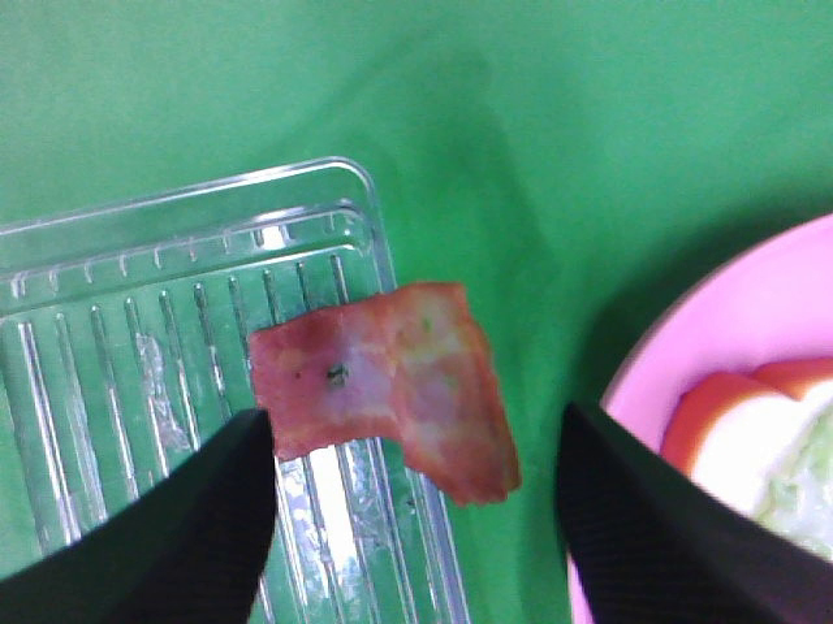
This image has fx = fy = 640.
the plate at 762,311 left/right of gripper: right
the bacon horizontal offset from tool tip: 1.8 centimetres left
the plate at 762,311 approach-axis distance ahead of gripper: 8.3 centimetres
